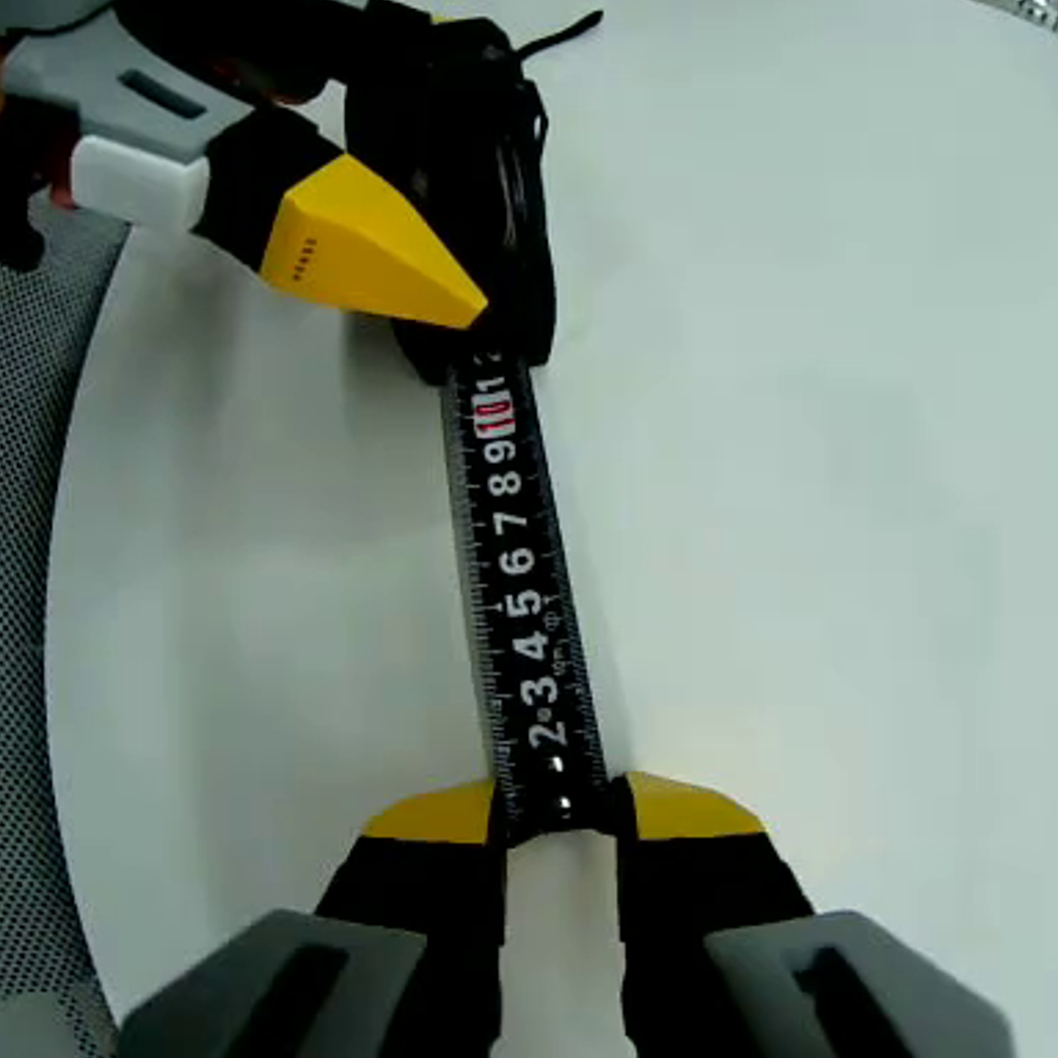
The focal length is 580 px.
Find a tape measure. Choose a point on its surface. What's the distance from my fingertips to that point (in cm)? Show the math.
Where the fingertips would meet: pixel (585, 773), depth ≈ 12.5 cm
Tape measure: pixel (533, 676), depth ≈ 11.9 cm
Ahead = object depth − fingertip depth = 11.9 − 12.5 = -0.6 cm
Right of the fingertips ≈ -1.1 cm
Down from the fingertips ≈ -2.6 cm
Total distance = √(ahead² + right² + down²) = √((-0.6)² + (-1.1)² + (-2.6)²) = 2.9 cm
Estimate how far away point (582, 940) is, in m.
0.11
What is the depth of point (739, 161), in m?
0.20
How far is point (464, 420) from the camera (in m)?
0.14
